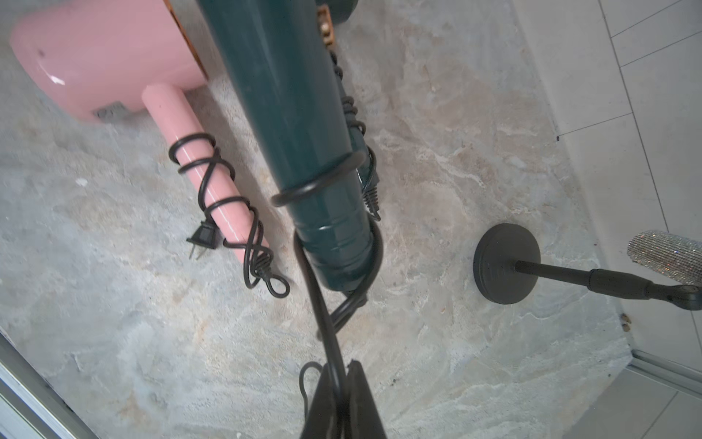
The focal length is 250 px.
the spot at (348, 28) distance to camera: 30.7 centimetres.
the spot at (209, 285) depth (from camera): 27.7 centimetres.
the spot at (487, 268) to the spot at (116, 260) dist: 46.0 centimetres.
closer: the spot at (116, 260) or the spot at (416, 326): The spot at (116, 260).
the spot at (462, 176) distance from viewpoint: 35.9 centimetres.
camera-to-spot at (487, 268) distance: 36.1 centimetres.
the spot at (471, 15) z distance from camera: 35.2 centimetres.
